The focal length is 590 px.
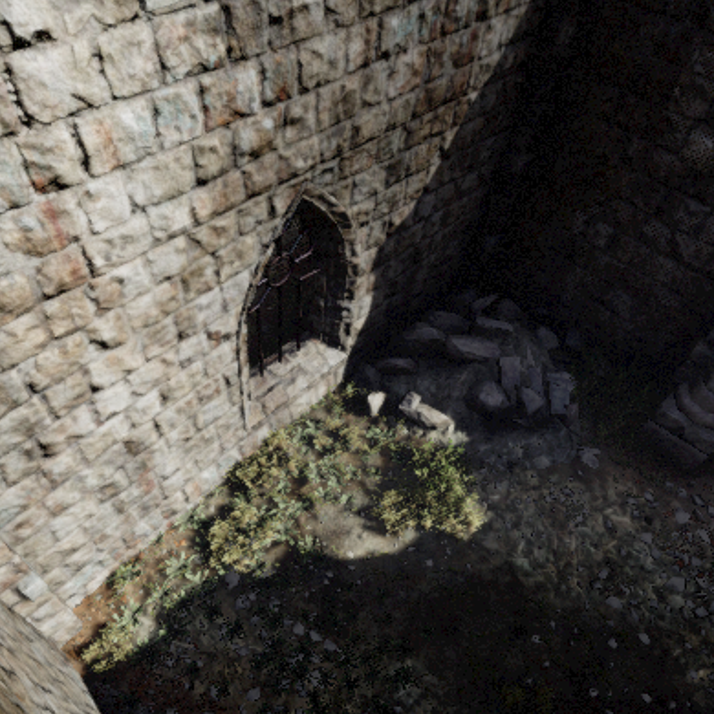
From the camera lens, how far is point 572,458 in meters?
9.09

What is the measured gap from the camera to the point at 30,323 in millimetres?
4508

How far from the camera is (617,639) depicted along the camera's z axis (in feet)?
24.1

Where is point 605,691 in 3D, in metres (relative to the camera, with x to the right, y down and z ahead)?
(3.10, 4.19, 6.92)

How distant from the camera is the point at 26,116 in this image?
3.76 m

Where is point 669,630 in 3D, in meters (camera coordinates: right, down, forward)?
(4.14, 3.65, 7.47)

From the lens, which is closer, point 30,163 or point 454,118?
point 30,163

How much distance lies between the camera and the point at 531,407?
9.07 m

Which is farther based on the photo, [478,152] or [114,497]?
[478,152]

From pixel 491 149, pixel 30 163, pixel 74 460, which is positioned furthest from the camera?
pixel 491 149

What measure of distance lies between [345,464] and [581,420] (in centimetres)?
394

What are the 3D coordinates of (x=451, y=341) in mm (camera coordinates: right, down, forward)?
(1488, -191, 9471)

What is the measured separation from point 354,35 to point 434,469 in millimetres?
5679

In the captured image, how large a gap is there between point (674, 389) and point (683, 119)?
3751 mm

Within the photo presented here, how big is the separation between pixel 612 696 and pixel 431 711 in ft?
7.53

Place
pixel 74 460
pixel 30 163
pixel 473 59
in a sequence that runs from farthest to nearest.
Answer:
pixel 473 59
pixel 74 460
pixel 30 163

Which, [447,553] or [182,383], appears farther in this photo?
[447,553]

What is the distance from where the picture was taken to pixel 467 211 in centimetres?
956

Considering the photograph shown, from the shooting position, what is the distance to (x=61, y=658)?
6.20 m

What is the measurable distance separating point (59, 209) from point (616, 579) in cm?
790

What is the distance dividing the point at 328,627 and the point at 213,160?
556 centimetres

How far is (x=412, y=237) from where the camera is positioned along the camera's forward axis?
8.69 m

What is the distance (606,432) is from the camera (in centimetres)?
912
